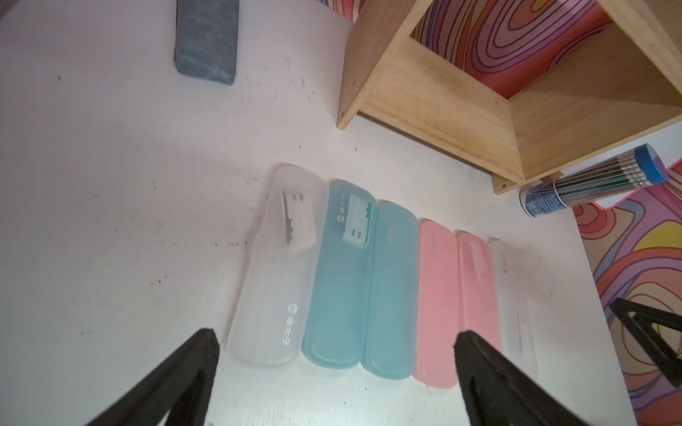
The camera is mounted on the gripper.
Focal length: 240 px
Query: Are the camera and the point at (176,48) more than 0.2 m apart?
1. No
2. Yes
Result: 2.
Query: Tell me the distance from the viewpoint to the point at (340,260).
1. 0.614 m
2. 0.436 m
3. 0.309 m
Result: 3.
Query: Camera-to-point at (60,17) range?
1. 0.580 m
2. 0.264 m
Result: 2.
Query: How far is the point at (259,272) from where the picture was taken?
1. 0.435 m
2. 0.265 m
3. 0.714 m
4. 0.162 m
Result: 2.
